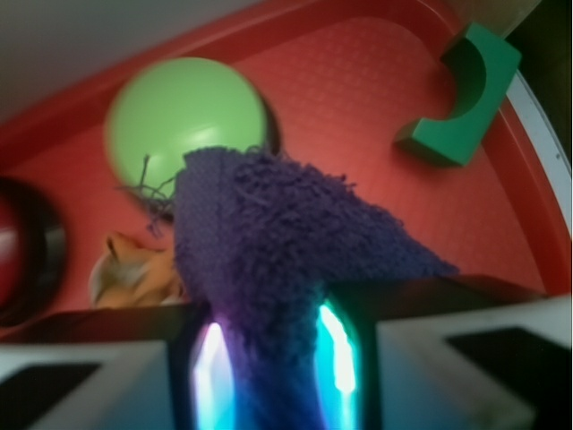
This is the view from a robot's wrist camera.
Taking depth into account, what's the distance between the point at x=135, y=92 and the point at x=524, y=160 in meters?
0.201 metres.
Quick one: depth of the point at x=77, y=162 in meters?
0.162 metres.
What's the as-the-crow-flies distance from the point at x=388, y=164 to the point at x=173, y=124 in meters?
0.112 metres.
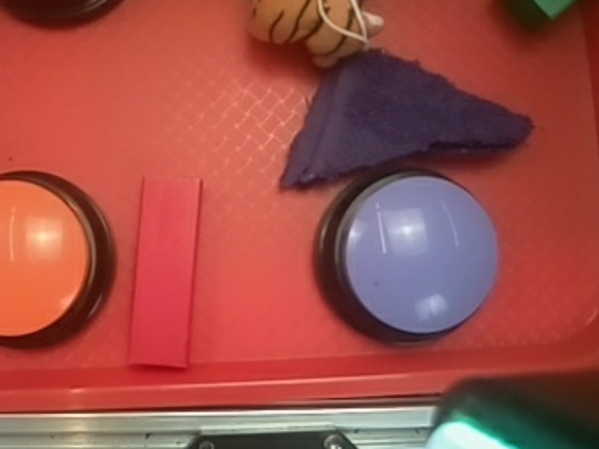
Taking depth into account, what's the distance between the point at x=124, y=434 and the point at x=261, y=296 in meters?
0.096 metres.
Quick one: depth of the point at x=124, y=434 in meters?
0.270 metres.
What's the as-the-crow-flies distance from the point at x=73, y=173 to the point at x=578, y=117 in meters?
0.266 metres.
